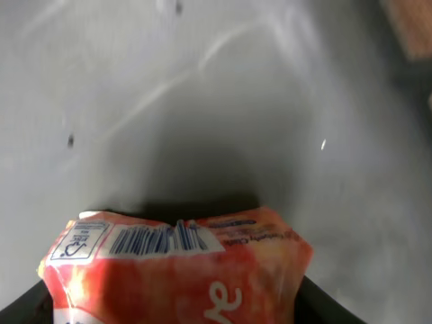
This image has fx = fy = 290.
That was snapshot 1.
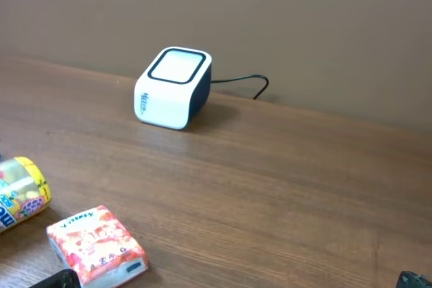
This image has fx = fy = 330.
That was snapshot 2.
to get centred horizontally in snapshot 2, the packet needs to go right.
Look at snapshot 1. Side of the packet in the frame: left.
